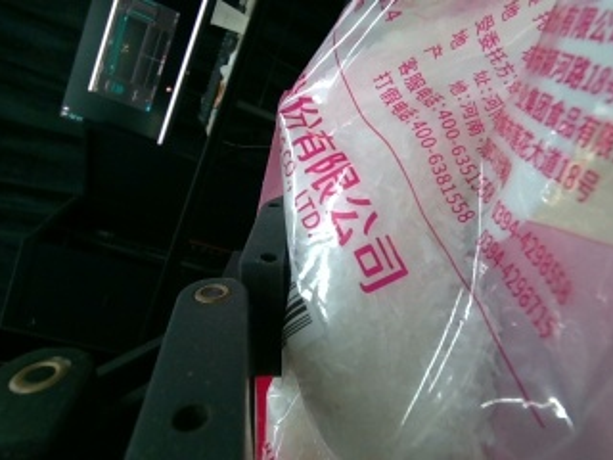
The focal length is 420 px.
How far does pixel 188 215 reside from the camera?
132.8 cm

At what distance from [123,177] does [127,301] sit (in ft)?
1.810

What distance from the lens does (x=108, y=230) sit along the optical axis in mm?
1904

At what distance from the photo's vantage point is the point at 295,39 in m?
1.647

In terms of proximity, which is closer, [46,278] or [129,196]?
[46,278]

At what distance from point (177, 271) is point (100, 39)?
2.986 feet

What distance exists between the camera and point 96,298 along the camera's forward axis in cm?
159.8

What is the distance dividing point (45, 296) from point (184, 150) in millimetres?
731

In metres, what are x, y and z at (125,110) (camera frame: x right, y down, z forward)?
(-0.687, -0.458, 1.636)

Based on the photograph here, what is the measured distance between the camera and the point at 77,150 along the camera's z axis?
6.715 feet

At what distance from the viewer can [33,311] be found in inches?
61.76

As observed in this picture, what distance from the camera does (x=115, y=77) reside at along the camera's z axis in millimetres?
1602

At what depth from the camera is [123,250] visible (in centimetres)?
173.6

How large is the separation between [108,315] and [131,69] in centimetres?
92.6

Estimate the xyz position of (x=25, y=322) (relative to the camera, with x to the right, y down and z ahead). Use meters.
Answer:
(-1.012, 0.336, 1.572)

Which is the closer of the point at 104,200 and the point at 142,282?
the point at 142,282

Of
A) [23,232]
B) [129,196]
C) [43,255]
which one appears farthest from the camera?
[23,232]

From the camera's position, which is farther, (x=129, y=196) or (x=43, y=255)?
(x=129, y=196)

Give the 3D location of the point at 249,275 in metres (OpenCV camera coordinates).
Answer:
(-0.012, 0.009, 0.089)

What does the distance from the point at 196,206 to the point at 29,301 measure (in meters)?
0.768

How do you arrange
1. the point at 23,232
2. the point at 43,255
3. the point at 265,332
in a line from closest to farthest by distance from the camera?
the point at 265,332, the point at 43,255, the point at 23,232

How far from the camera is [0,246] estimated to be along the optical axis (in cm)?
210.2

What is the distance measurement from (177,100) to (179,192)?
405 mm
